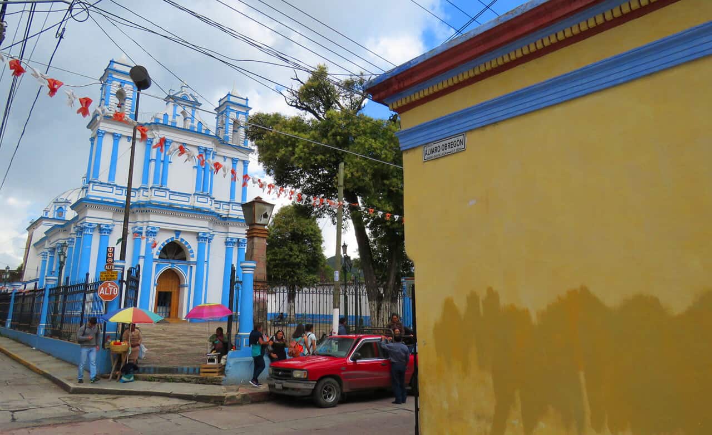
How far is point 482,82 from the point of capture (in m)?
4.37

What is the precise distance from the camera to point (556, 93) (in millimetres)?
3793

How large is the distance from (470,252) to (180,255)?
30.1 metres

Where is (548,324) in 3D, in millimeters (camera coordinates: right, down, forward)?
(1466, 819, 3621)

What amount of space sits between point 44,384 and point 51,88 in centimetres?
799

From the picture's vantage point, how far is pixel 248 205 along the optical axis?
12.4 metres

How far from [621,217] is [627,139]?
1.82 feet

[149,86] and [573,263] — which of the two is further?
[149,86]

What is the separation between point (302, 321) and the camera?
55.4ft

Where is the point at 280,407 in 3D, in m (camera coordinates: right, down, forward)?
(-1.49, 3.71, 9.30)

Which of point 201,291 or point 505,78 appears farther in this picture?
point 201,291

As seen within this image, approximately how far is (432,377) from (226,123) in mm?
31191

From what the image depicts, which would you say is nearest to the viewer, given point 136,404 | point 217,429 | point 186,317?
point 217,429

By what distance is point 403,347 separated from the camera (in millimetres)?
9938

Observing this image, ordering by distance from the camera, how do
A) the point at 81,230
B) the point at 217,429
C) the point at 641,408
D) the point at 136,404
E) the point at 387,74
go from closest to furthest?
the point at 641,408 < the point at 387,74 < the point at 217,429 < the point at 136,404 < the point at 81,230

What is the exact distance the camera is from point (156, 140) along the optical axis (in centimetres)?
3006

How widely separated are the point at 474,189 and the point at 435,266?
817 millimetres

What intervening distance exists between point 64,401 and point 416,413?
8.33 m

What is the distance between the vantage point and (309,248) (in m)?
40.3

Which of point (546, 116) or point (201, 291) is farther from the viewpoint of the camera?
point (201, 291)

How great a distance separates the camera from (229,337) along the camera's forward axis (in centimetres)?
1165

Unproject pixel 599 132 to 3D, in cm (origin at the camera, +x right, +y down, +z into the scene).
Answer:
(180, -63, 351)

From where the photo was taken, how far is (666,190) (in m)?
3.14
